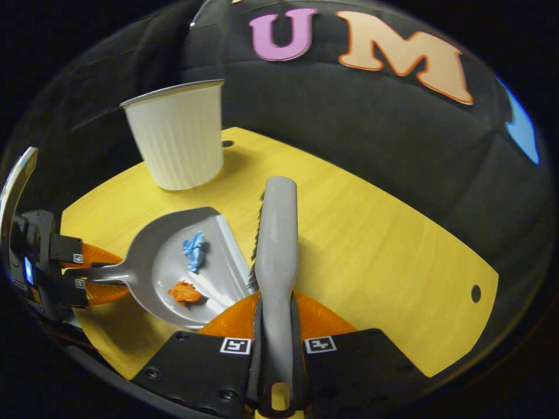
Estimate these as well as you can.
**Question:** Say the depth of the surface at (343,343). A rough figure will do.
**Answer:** 6 cm

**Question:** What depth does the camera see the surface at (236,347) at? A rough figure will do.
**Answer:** 6 cm

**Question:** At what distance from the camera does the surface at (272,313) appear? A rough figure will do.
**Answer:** 9 cm

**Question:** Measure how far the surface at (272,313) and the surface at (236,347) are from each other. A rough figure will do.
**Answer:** 4 cm

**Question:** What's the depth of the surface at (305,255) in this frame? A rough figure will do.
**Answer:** 24 cm

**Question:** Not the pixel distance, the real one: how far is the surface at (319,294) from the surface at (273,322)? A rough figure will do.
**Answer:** 13 cm

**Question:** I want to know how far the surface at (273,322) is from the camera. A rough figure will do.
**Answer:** 9 cm

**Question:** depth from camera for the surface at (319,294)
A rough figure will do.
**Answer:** 20 cm

